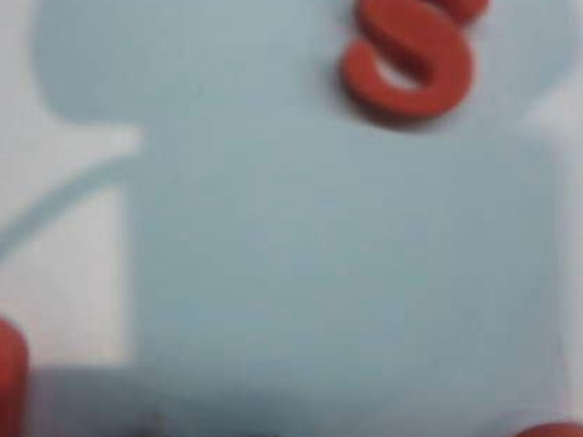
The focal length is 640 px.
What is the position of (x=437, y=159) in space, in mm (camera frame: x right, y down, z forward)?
(22, -9, 98)

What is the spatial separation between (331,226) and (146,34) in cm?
4.0

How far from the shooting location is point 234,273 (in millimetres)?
99

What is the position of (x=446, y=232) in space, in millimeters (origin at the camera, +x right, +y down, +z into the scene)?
(24, 2, 99)

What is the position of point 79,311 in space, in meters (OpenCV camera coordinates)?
(-0.033, 0.014, 0.099)

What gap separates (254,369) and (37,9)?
0.06 metres

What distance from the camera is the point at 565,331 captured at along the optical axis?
0.10 metres

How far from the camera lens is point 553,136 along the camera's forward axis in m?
0.10

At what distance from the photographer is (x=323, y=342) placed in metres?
0.10

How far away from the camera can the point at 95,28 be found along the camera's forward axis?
0.10 metres

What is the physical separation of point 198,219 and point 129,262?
1.3 cm

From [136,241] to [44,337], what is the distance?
21mm

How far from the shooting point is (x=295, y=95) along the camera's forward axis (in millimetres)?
96

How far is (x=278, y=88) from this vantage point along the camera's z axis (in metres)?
0.10

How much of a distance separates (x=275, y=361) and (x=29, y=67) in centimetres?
5.8

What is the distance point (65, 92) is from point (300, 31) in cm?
3.6

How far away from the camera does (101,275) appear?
0.10 metres

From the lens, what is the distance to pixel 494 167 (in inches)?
3.85
